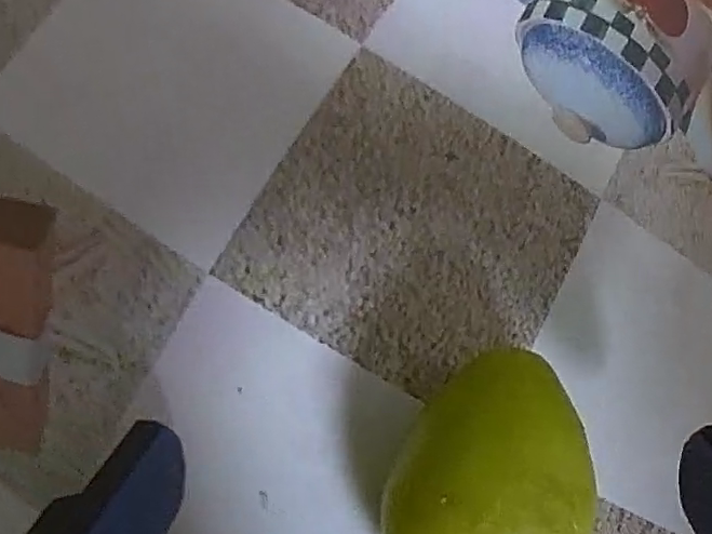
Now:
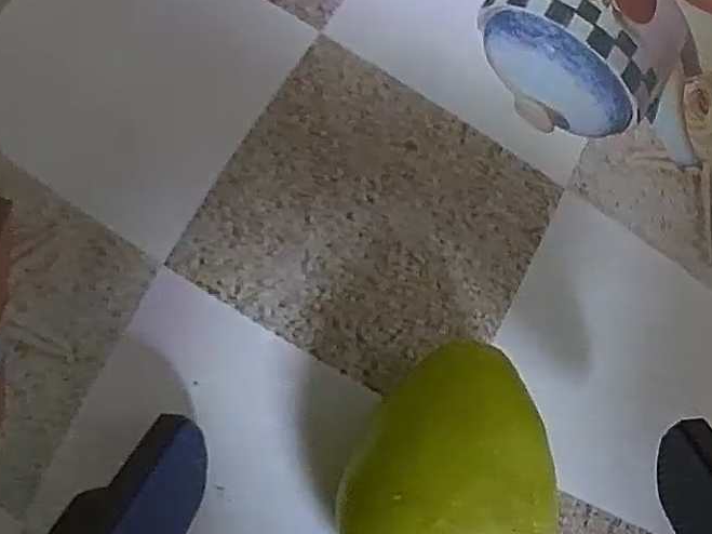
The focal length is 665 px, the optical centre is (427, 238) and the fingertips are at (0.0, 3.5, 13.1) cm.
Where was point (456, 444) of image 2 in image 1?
[498, 449]
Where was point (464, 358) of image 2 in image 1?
[503, 365]
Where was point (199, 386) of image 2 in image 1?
[243, 393]
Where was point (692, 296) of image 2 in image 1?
out of view
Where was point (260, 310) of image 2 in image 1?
[305, 318]
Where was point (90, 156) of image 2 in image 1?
[134, 165]
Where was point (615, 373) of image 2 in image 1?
[649, 380]
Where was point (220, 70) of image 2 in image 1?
[262, 82]
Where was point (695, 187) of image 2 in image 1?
out of view
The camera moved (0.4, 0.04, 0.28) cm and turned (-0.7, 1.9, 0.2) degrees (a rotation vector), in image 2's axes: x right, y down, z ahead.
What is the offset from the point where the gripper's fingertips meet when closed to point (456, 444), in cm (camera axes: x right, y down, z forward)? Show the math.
Same point in image 1: (498, 449)
Lens distortion: too large to triangulate
Depth by eye ≈ 10.0 cm
Right of the camera = (x − centre x) × depth ÷ focal length = (456 − 427) × 10.0 ÷ 665 = 0.4 cm
Down from the camera = (y − centre y) × depth ÷ focal length = (444 − 238) × 10.0 ÷ 665 = 3.1 cm
From the fingertips = (right, down, depth) − fingertips = (0.4, 3.1, 10.0) − (0.0, 3.5, 13.1) = (0.4, -0.4, -3.1) cm
Would closing now pinch that exact spot? maybe
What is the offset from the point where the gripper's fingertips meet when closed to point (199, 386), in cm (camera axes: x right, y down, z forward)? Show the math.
Same point in image 1: (243, 393)
Lens distortion: too large to triangulate
Depth by eye ≈ 12.0 cm
Right of the camera ≈ -4.4 cm
Down from the camera ≈ 2.8 cm
From the fingertips = (right, down, depth) − fingertips = (-4.4, 2.8, 12.0) − (0.0, 3.5, 13.1) = (-4.4, -0.7, -1.1) cm
Would closing now pinch that exact spot? maybe
